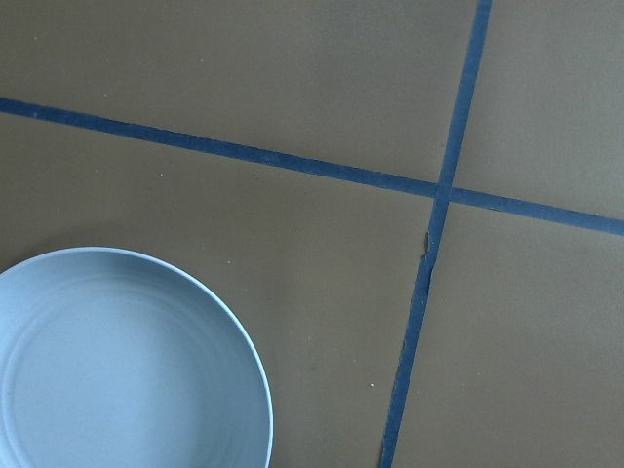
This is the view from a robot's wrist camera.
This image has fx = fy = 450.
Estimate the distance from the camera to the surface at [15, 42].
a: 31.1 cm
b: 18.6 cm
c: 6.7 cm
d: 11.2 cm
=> a: 31.1 cm
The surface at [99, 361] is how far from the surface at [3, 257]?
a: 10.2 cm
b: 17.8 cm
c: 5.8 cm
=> a: 10.2 cm
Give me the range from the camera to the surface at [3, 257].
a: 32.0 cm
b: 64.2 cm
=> a: 32.0 cm
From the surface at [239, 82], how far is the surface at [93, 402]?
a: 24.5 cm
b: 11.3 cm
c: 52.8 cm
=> a: 24.5 cm
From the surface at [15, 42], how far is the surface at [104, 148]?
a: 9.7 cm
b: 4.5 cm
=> a: 9.7 cm
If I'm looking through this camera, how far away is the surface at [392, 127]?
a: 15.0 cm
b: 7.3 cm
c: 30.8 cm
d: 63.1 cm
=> c: 30.8 cm
